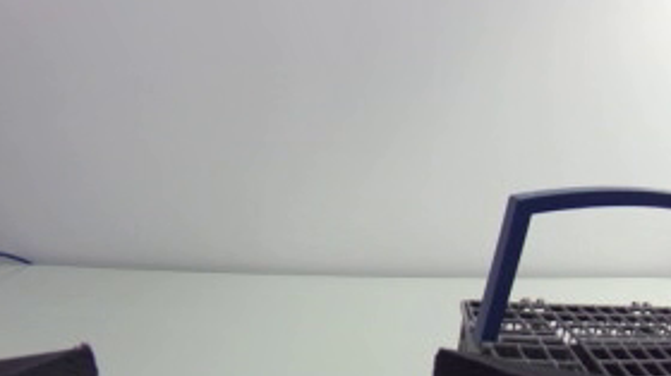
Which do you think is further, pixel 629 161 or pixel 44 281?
pixel 629 161

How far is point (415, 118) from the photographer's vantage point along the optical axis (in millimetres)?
797

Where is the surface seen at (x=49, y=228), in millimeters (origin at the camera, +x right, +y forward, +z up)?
(-436, 747, -58)

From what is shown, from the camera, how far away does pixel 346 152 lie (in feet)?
2.599

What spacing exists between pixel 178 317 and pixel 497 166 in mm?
526

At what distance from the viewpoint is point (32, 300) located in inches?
23.49

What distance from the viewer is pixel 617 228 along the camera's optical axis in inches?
34.97

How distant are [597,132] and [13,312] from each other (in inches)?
35.93

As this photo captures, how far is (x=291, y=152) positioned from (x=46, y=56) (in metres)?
0.393

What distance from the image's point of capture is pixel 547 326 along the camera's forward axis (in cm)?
33.6

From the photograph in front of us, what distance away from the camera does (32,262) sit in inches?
29.38

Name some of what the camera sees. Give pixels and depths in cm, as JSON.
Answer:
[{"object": "basket", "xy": [624, 343], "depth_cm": 29.9}]

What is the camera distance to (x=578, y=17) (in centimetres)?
80.7

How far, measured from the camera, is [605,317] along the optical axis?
35.8 centimetres

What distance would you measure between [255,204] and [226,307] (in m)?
0.189

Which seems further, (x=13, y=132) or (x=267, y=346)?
(x=13, y=132)

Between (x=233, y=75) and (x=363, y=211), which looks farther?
(x=363, y=211)

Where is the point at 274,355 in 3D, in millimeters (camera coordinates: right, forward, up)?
(-60, 529, -170)
